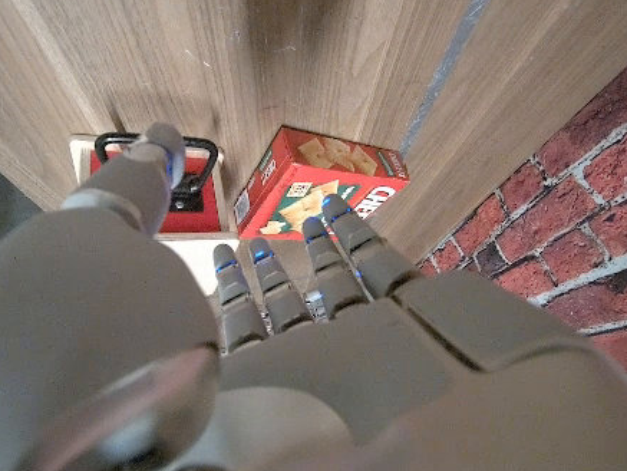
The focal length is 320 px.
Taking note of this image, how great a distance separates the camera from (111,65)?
0.246 meters

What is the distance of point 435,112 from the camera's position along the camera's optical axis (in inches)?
16.90

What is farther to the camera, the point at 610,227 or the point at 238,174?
the point at 610,227

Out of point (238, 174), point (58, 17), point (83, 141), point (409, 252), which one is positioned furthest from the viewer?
point (409, 252)

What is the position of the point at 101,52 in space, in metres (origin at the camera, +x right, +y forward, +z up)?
(-0.165, 0.235, 0.130)

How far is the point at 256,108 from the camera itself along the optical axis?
329 mm

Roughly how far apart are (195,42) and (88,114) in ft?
0.387

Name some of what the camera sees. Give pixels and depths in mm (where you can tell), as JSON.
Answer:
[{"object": "package", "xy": [322, 183], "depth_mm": 387}, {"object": "handle", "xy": [192, 162]}]

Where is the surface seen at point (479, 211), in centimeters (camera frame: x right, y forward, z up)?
(36.5, 76.8, 4.7)

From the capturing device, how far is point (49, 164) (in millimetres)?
302

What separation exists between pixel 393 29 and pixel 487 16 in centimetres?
9.5

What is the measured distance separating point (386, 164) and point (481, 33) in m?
0.153

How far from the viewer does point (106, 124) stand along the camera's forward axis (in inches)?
11.30

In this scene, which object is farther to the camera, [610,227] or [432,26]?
[610,227]

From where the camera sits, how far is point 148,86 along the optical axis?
0.270 metres

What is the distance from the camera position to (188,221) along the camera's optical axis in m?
0.308

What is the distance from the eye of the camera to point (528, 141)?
574mm

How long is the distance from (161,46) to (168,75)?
0.025 metres
